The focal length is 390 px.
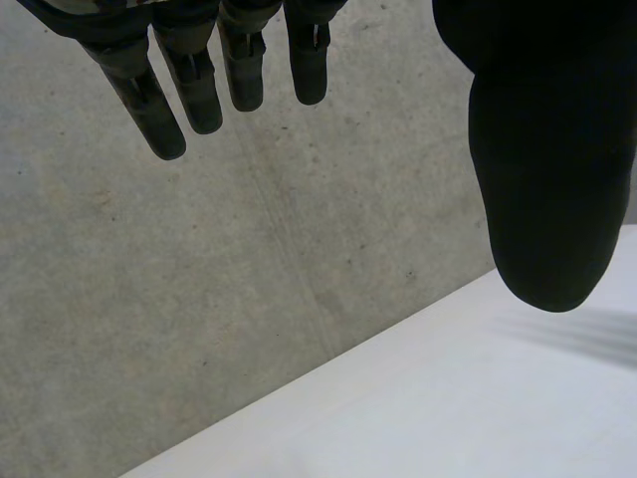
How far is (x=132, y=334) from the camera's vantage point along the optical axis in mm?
614

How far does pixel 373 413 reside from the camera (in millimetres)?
495

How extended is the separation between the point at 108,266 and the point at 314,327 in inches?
14.04

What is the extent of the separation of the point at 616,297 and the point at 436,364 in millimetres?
265

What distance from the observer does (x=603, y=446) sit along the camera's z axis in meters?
0.322

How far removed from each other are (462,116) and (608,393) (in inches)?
24.63

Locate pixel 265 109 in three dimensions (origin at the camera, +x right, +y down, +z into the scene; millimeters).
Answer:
(-96, -237, 694)

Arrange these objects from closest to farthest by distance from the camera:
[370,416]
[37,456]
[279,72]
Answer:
[370,416] → [37,456] → [279,72]

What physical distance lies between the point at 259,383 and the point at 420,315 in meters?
0.330

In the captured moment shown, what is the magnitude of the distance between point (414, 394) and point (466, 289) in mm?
371

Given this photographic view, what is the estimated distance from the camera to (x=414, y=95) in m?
0.798

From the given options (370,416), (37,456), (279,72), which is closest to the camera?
(370,416)

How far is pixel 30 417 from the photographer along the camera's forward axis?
1.861 ft

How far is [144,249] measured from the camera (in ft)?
2.044

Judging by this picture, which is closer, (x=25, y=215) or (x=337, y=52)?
(x=25, y=215)

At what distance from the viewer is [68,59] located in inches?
23.20

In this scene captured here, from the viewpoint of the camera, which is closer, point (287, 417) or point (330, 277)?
point (287, 417)

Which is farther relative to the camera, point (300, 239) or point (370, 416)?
point (300, 239)

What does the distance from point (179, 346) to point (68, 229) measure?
9.76 inches

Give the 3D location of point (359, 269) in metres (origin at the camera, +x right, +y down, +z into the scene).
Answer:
(0.077, 0.052, 0.749)

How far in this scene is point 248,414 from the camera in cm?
63.7

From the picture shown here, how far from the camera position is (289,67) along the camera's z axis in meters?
0.709

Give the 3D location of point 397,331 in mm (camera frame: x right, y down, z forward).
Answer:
(145, 165, 727)
